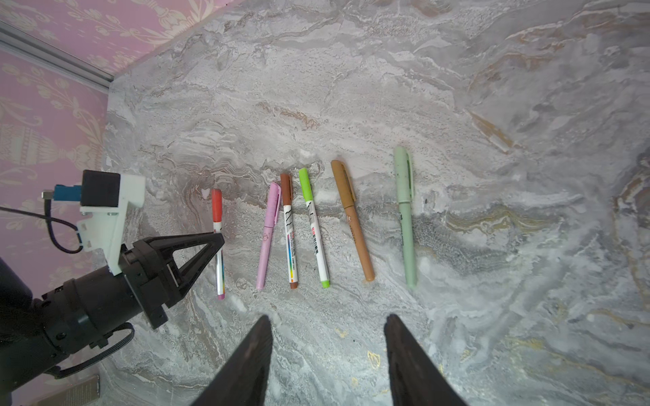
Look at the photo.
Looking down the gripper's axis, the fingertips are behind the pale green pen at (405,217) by 142mm.
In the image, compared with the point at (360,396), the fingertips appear higher.
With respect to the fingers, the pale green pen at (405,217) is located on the right.
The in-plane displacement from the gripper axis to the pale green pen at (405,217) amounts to 81mm to the right and 34mm down.
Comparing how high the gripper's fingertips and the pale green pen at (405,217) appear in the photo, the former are lower.
